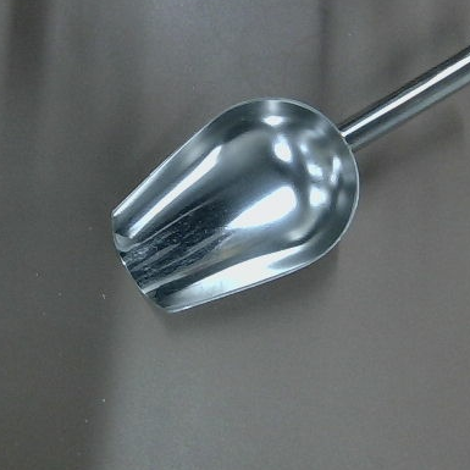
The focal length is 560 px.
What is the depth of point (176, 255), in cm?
33.1
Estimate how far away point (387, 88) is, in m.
0.353
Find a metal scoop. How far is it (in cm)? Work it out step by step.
Pixel: (252, 199)
Opposite edges: (269, 99), (353, 212)
Size in pixels = sqrt((353 - 269)**2 + (212 - 99)**2) = 141 px
Physical size ~ 7.7 cm
Distance = focal length * physical size / size in pixels = 560 * 7.7 / 141 = 30.6 cm
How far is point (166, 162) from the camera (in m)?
0.324
